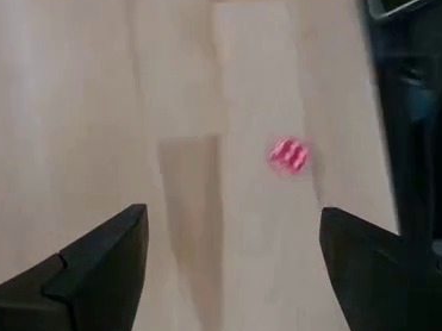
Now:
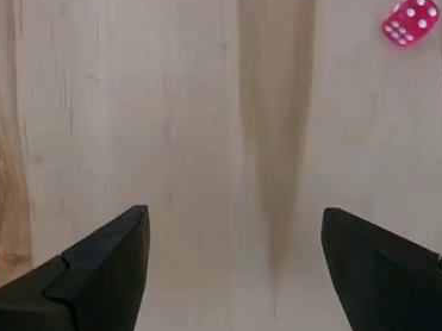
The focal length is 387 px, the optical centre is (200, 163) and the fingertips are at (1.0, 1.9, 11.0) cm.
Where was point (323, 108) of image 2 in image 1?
[234, 227]
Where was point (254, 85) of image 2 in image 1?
[180, 218]
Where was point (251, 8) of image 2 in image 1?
[170, 156]
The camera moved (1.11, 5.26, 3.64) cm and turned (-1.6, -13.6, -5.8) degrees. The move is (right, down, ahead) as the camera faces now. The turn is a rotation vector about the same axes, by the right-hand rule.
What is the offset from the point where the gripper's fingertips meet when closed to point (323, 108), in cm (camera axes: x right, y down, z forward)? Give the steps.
Match in image 1: (234, 227)
Lens distortion: small
With the camera's turn undone = (234, 227) rotated by (1.6, 13.6, 5.8) degrees = (323, 227)
Parallax in y = 227 - 108 = 119 px
Pixels from centre = 227 - 163 = 64 px
Depth = (focal length × move down - pixels from centre × move ahead) / parallax = (387 × 5.26 - 64 × 3.64) / 119 = (2035.62 - 232.96) / 119 = 1802.66 / 119 = 15.1 cm
Right of the camera = (x - centre x) × depth / focal length = (323 - 200) × 15.1 / 387 = 4.8 cm
Down from the camera = (y - centre y) × depth / focal length = (108 - 163) × 15.1 / 387 = -2.1 cm
Offset = (right, down, depth) - fingertips = (4.8, -2.1, 15.1) - (1.0, 1.9, 11.0) = (3.8, -4.0, 4.1) cm
Would closing now pinch that exact spot? no
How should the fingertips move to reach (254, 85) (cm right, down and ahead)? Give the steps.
Match in image 1: (180, 218)
Lens distortion: small
With the camera's turn undone = (180, 218) rotated by (1.6, 13.6, 5.8) degrees = (267, 210)
Parallax in y = 210 - 85 = 125 px
Pixels from centre = 210 - 163 = 47 px
Depth = (focal length × move down - pixels from centre × move ahead) / parallax = (387 × 5.26 - 47 × 3.64) / 125 = (2035.62 - 171.08) / 125 = 1864.54 / 125 = 14.9 cm
Right of the camera = (x - centre x) × depth / focal length = (254 - 200) × 14.9 / 387 = 2.1 cm
Down from the camera = (y - centre y) × depth / focal length = (85 - 163) × 14.9 / 387 = -3.0 cm
Offset = (right, down, depth) - fingertips = (2.1, -3.0, 14.9) - (1.0, 1.9, 11.0) = (1.1, -4.9, 3.9) cm
Would closing now pinch that exact spot? no
